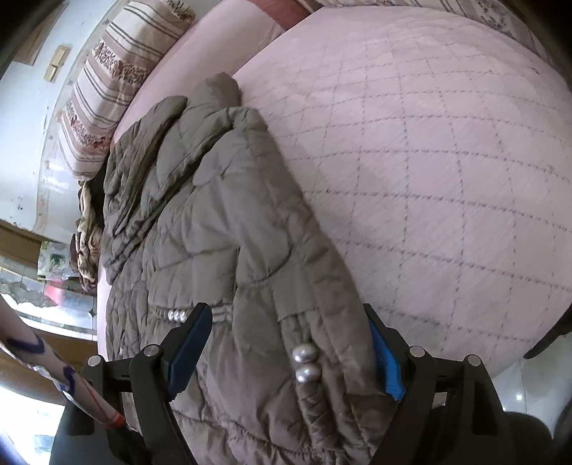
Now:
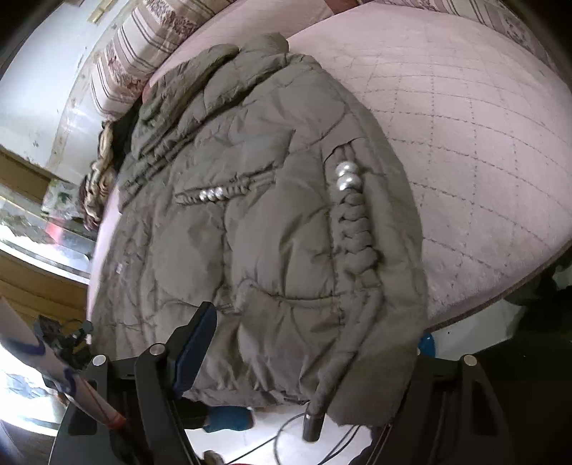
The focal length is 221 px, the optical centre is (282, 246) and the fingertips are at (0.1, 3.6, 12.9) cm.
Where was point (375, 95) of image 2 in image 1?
[333, 161]
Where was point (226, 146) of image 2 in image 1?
[181, 253]
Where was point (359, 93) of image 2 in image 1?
[314, 159]
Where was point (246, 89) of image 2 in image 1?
[194, 161]
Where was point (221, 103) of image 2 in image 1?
[173, 181]
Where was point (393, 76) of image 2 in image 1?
[354, 124]
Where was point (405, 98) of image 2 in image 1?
[370, 167]
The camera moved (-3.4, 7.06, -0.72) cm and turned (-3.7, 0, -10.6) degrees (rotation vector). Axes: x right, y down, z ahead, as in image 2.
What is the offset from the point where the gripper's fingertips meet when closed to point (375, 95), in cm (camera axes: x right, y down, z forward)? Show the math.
Same point in image 1: (333, 161)
Lens distortion: too large to triangulate
Depth ≈ 14.0 cm
Right of the camera ≈ 7.8 cm
Down from the camera ≈ -12.7 cm
From the fingertips = (right, down, depth) − fingertips = (7.8, -12.7, 14.0) − (0.1, 3.6, 12.9) = (7.7, -16.3, 1.1) cm
Between the fingers? no
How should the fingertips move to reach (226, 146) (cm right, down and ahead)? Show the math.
Same point in image 1: (181, 253)
Lens distortion: too large to triangulate
Depth ≈ 16.9 cm
Right of the camera ≈ -4.8 cm
Down from the camera ≈ -8.6 cm
From the fingertips = (right, down, depth) − fingertips = (-4.8, -8.6, 16.9) − (0.1, 3.6, 12.9) = (-4.9, -12.2, 4.0) cm
Between the fingers? no
